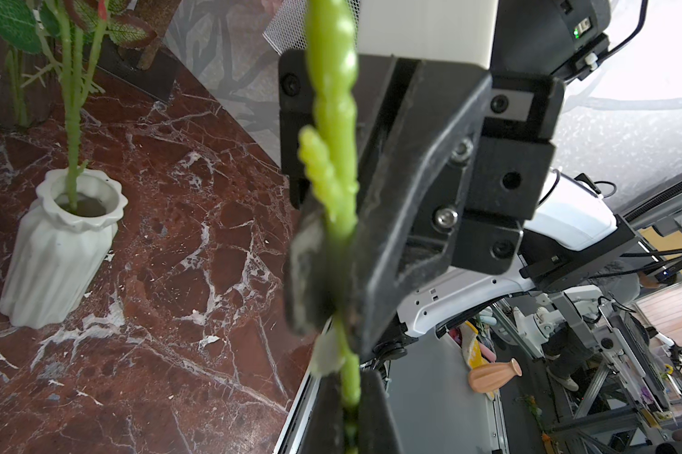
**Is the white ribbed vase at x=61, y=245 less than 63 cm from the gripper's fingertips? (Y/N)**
Y

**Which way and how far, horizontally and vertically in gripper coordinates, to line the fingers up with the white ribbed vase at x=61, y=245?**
left by 21.8 cm and down by 3.6 cm

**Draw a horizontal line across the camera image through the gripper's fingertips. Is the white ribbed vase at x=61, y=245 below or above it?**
above

